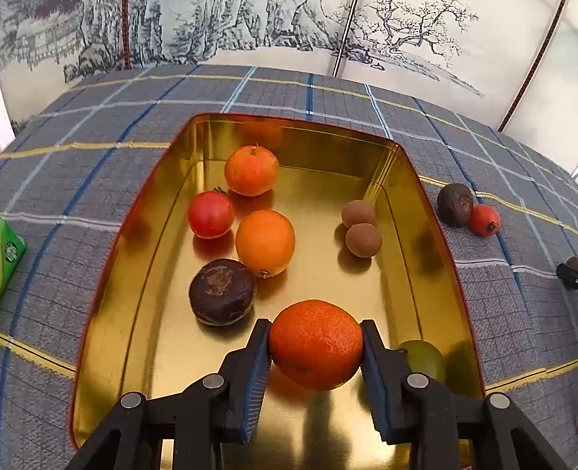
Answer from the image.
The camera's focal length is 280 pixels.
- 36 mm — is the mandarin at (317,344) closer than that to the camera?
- No
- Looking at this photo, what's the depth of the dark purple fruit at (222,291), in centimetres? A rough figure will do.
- 14 cm
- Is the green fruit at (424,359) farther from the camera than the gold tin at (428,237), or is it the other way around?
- The gold tin
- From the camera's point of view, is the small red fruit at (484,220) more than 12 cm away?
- Yes
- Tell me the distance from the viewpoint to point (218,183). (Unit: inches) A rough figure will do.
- 9 in
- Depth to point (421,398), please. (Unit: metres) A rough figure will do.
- 0.06 m
